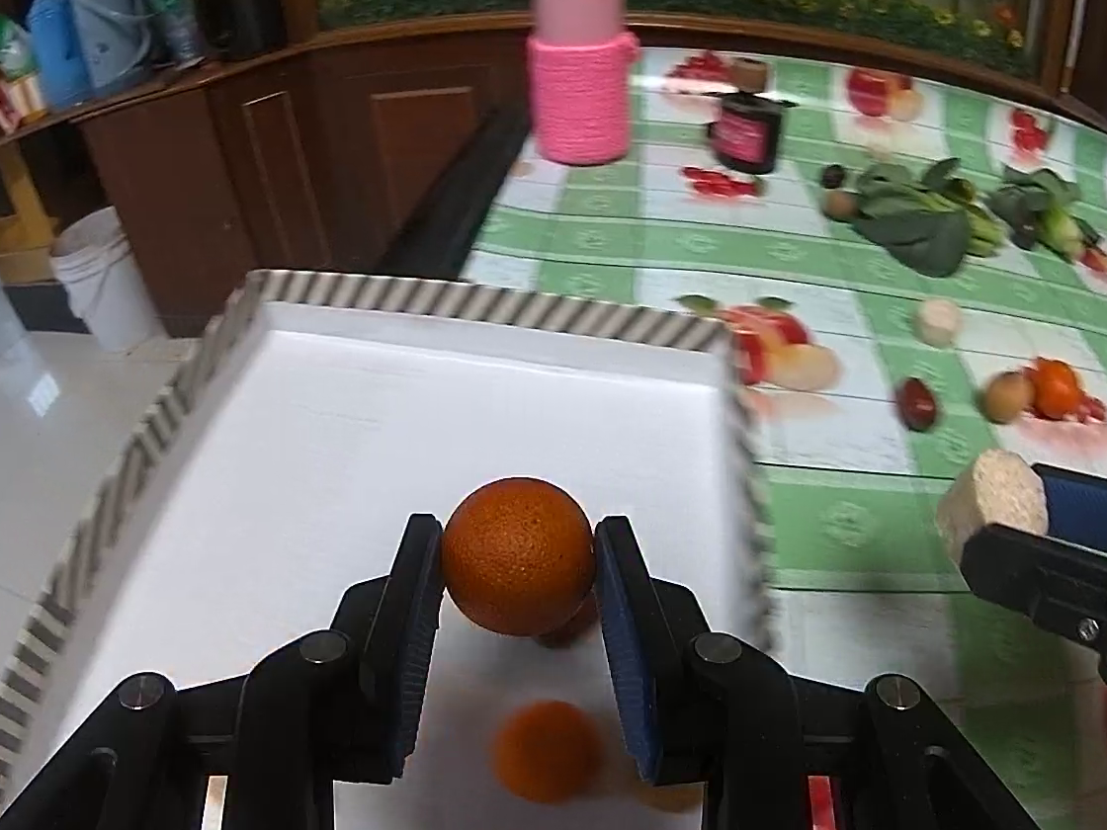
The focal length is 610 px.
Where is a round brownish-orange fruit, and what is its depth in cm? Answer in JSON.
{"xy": [514, 545], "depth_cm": 10.7}
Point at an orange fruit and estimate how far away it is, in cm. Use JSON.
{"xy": [548, 746], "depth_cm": 14.4}
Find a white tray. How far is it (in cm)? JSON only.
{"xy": [338, 420], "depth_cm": 25.4}
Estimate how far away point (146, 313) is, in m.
1.56
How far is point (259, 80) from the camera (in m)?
1.14
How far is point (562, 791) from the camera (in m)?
0.14
